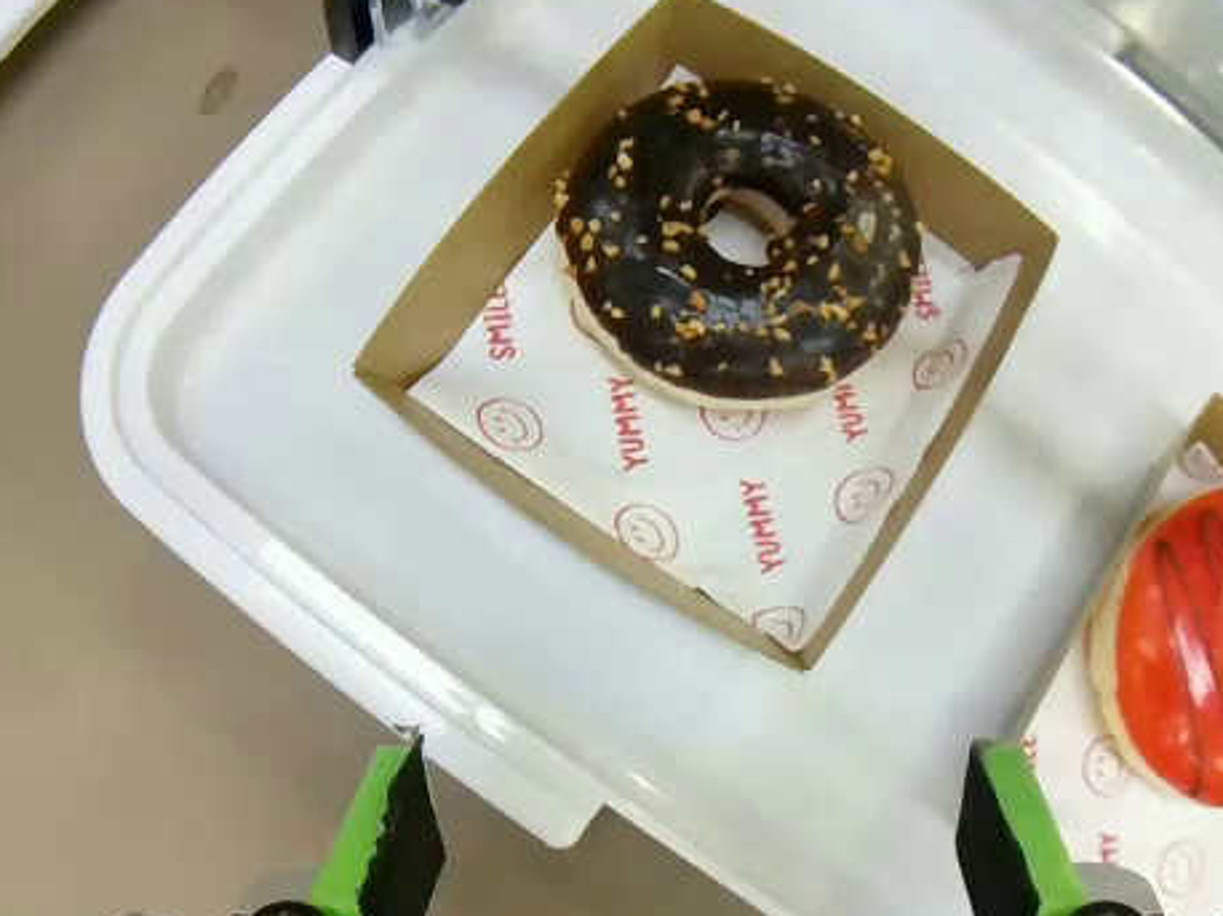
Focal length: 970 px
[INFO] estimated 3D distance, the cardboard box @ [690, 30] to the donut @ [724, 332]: 97 millimeters
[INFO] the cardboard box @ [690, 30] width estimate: 134 millimeters
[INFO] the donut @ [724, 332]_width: 91 millimeters
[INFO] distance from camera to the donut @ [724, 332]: 223 millimeters
